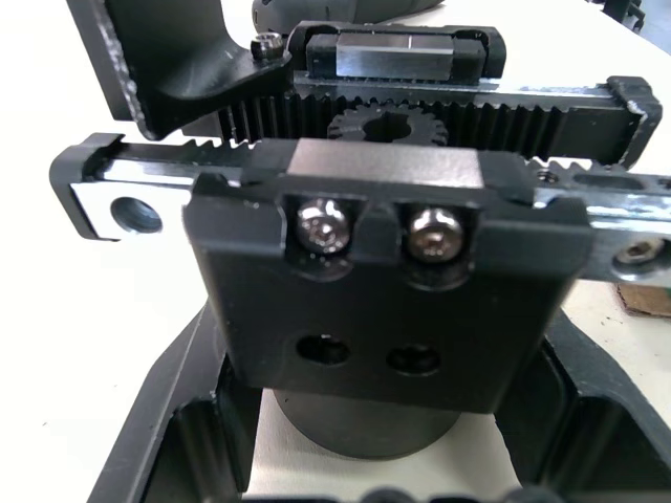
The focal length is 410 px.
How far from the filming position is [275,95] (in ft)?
0.205

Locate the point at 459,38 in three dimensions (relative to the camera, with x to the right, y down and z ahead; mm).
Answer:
(20, -34, 67)

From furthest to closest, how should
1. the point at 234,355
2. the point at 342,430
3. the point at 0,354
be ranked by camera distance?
the point at 0,354, the point at 342,430, the point at 234,355

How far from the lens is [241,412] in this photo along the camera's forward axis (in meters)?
0.066

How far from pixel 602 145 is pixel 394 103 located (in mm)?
33

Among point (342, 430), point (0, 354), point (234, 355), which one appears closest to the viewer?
point (234, 355)

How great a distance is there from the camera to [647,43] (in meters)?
0.265

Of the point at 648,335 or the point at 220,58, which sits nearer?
the point at 220,58

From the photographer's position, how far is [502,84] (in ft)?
0.214

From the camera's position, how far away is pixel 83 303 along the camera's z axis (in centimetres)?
11.2

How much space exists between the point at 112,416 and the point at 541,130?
0.333ft

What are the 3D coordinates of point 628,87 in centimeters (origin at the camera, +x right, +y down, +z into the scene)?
(4.6, -2.5, 6.4)

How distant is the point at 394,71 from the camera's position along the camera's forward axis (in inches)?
2.53

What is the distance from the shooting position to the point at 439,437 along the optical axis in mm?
86

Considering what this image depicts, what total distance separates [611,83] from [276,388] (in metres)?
0.070

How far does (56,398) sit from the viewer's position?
9.3 cm

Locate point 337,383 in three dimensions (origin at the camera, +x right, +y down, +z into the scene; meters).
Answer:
(0.000, 0.018, 0.055)

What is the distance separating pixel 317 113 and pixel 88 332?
0.085 metres

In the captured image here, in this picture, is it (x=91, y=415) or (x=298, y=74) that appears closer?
(x=298, y=74)

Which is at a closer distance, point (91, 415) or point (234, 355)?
point (234, 355)

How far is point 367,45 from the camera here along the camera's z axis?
6.3 centimetres
